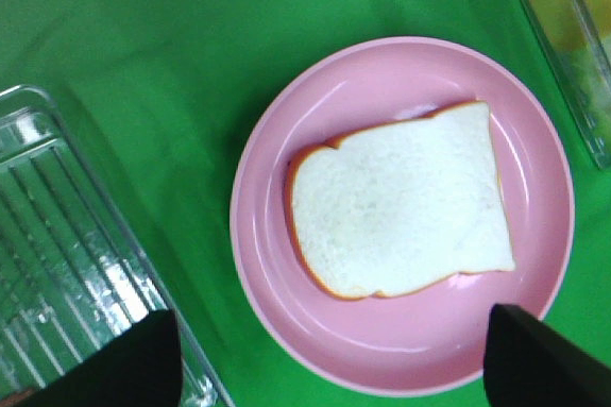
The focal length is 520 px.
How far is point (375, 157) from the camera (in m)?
0.296
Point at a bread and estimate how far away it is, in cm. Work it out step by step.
Position in the image: (393, 203)
Edge pixels: (290, 232), (497, 184)
Size in pixels = √((497 − 290)² + (232 − 184)²) = 212 px
Physical size ≈ 12.9 cm
Distance from the camera = focal length × physical size / size in pixels = 520 × 12.9 / 212 = 31.6 cm
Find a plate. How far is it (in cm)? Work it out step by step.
Position in the image: (410, 345)
Edge pixels: (272, 334), (531, 93)
Size in pixels = √((531 − 272)² + (334 − 93)²) = 354 px
Physical size ≈ 20.6 cm
Distance from the camera = focal length × physical size / size in pixels = 520 × 20.6 / 354 = 30.3 cm
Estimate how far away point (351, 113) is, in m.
0.308
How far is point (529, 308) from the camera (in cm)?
33.0
